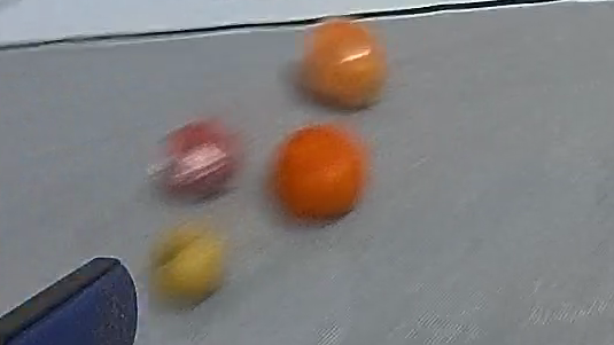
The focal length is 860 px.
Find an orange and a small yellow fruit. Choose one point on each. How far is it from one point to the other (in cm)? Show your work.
Orange: at (318, 173), depth ≈ 31.5 cm
Small yellow fruit: at (191, 256), depth ≈ 28.1 cm
Gap across the image ≈ 4.8 cm
Depth gap = 31.5 - 28.1 = 3.4 cm
Distance = sqrt(gap across the image^2 + depth gap^2) = sqrt(4.8^2 + 3.4^2) = 5.9 cm
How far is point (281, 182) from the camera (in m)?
0.320
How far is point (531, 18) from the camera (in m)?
0.439
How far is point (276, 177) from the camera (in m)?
0.324
